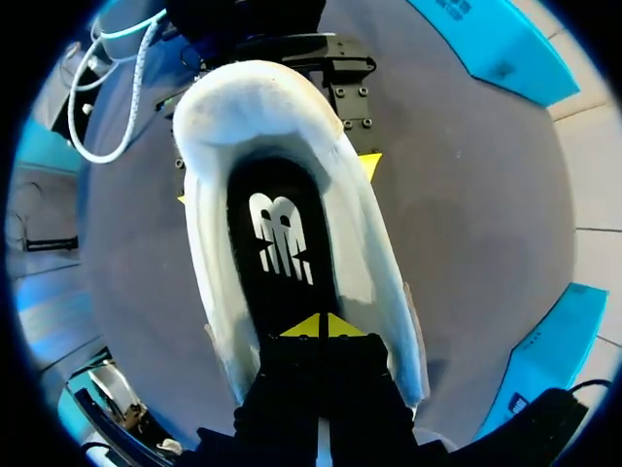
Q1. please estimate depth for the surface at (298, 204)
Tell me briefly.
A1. Looks like 111 mm.

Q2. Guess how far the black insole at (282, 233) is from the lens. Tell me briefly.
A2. 109 mm.

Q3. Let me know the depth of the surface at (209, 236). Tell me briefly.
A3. It's roughly 74 mm from the lens.

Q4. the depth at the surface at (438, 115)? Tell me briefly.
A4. Somewhere near 157 mm.

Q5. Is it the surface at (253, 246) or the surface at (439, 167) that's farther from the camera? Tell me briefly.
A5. The more distant is the surface at (439, 167).

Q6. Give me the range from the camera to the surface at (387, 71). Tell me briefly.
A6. Approximately 152 mm.

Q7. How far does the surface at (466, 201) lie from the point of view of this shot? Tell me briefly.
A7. The camera is 163 mm from the surface at (466, 201).

